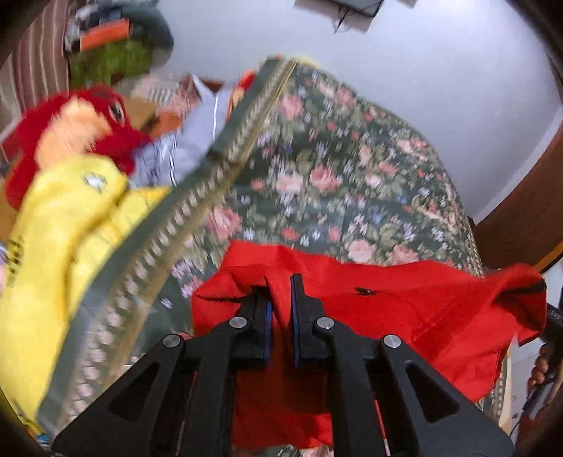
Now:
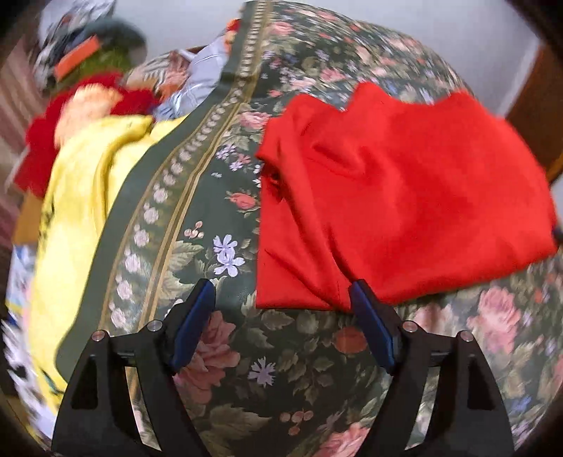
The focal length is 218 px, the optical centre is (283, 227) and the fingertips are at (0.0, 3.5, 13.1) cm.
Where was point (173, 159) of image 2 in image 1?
[128, 274]
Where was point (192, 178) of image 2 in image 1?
[143, 304]
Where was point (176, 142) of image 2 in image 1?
[136, 246]
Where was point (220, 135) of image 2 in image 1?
[183, 240]
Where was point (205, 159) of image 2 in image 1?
[160, 276]
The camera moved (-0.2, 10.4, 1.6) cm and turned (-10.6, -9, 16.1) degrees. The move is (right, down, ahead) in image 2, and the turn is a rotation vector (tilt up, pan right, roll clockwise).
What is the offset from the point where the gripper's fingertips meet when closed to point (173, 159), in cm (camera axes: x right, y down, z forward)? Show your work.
Same point in image 1: (128, 274)
Lens distortion: too large to triangulate
Depth ≈ 16.6 cm
Right of the camera ≈ -9.6 cm
Down from the camera ≈ -6.0 cm
Offset = (right, down, depth) - fingertips = (-9.6, -6.0, 16.6) - (0.0, 3.5, 13.1) = (-9.6, -9.5, 3.5) cm
Between the fingers? no
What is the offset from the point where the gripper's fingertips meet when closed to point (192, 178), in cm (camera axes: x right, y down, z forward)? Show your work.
Same point in image 1: (143, 304)
Lens distortion: too large to triangulate
Depth ≈ 16.4 cm
Right of the camera ≈ -7.4 cm
Down from the camera ≈ -4.0 cm
Offset = (right, down, depth) - fingertips = (-7.4, -4.0, 16.4) - (0.0, 3.5, 13.1) = (-7.4, -7.5, 3.3) cm
Between the fingers? no
